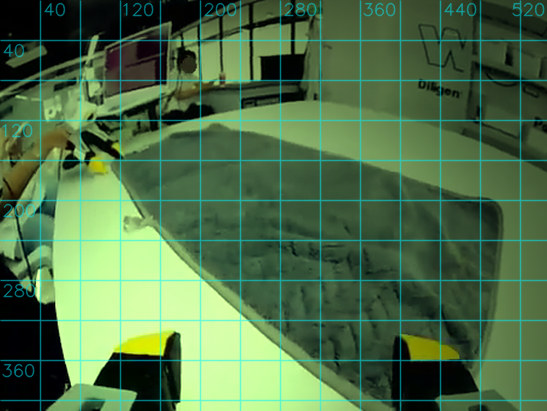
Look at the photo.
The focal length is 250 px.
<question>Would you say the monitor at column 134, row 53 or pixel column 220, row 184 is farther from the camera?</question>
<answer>the monitor at column 134, row 53</answer>
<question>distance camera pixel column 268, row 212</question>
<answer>29.1 centimeters</answer>
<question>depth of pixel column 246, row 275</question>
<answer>20.6 centimeters</answer>
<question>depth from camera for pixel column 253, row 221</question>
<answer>27.5 centimeters</answer>
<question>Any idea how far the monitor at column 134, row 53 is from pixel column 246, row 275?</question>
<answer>89.8 centimeters</answer>
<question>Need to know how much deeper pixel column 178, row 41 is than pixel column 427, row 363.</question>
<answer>543.9 centimeters</answer>
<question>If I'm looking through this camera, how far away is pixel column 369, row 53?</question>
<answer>222.0 centimeters</answer>
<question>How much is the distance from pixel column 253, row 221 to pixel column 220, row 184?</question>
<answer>11.2 centimeters</answer>
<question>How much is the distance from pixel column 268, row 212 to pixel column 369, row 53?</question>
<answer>273.0 centimeters</answer>
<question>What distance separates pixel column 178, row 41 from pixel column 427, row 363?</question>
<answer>757.0 centimeters</answer>
